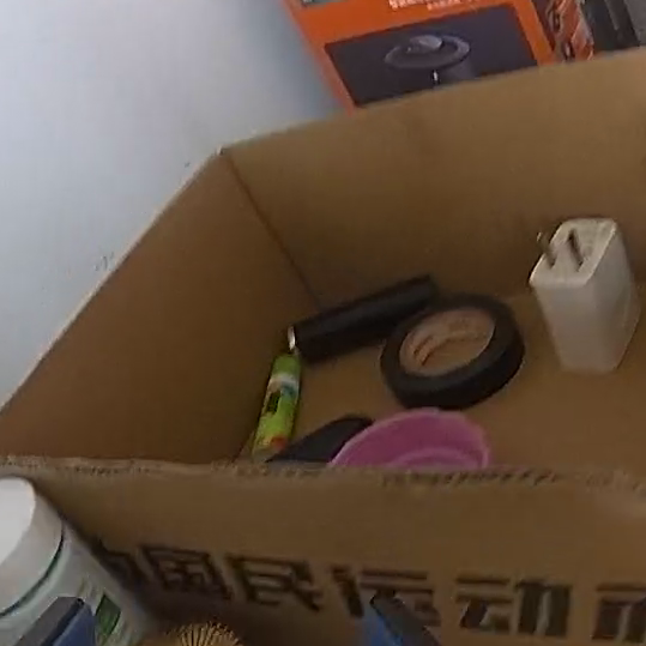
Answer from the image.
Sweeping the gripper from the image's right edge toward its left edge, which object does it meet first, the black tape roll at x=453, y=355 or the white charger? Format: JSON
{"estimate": "the white charger"}
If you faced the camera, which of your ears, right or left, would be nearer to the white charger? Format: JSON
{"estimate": "left"}
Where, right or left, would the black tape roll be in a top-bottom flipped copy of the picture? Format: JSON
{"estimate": "right"}
